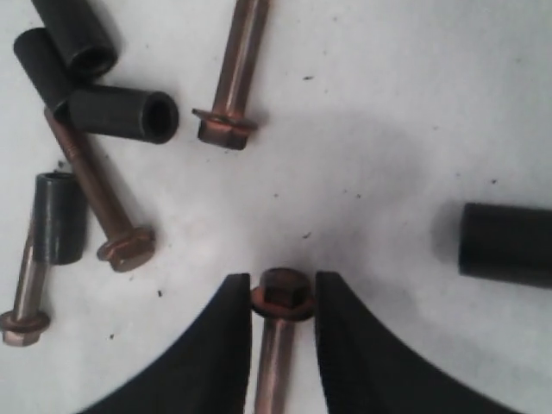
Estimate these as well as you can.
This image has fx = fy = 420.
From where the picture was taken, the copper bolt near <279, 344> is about 131 millimetres away.
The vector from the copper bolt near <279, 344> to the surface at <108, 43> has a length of 121 millimetres.
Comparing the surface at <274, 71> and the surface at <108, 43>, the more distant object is the surface at <108, 43>.
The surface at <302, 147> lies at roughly 134 millimetres from the camera.
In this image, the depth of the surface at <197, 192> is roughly 153 millimetres.
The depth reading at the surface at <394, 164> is 123 millimetres.
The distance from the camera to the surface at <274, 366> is 133 millimetres.
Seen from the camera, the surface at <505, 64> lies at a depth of 109 millimetres.
